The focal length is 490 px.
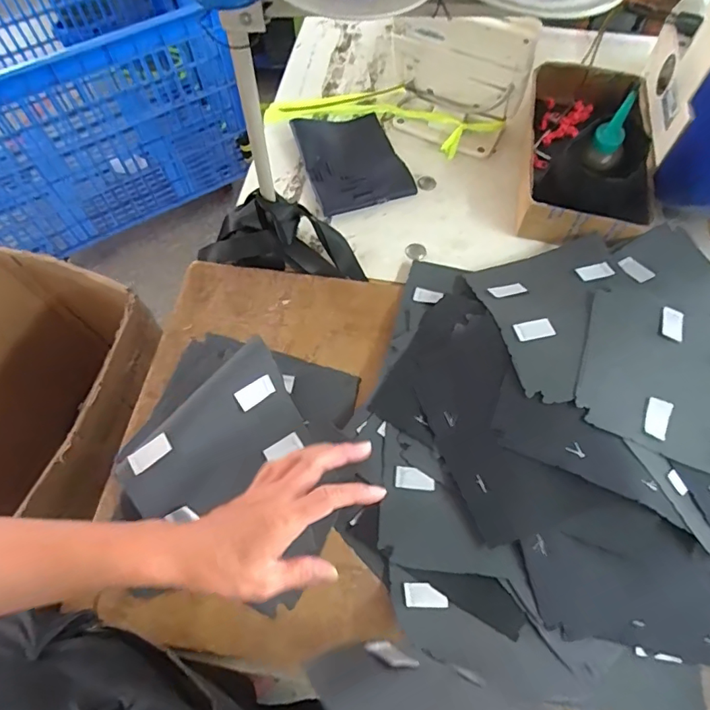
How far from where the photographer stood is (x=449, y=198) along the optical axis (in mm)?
642

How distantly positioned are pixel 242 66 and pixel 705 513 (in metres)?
0.550

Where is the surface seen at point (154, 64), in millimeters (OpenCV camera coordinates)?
(-543, -786, 1319)

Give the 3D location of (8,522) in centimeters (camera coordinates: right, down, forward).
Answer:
(-21.9, 10.6, 30.8)

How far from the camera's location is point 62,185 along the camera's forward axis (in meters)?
1.473

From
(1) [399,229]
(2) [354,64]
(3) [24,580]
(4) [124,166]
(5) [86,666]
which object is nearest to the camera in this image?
(3) [24,580]

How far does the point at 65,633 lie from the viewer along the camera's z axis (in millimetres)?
370

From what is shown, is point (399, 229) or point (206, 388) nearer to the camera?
point (206, 388)

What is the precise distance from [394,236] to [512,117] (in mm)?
252

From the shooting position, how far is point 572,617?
41.5 centimetres

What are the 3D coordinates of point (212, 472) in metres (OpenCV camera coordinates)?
(-0.134, 0.111, 0.458)

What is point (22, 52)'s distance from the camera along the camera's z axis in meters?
2.043

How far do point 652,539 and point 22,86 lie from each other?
148.1 cm

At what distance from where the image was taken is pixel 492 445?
0.452 metres

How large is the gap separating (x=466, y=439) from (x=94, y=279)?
0.719 metres

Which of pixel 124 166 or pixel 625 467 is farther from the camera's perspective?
pixel 124 166

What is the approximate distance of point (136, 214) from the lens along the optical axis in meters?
1.610

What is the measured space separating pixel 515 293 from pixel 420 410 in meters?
0.171

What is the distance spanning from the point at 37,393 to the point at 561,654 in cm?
104.8

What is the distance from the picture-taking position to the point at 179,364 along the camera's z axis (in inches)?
21.07

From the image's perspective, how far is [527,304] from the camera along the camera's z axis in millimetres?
512

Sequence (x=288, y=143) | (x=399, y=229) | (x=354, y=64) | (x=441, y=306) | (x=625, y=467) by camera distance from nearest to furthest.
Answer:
(x=625, y=467)
(x=441, y=306)
(x=399, y=229)
(x=288, y=143)
(x=354, y=64)

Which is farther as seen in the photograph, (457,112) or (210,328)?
(457,112)
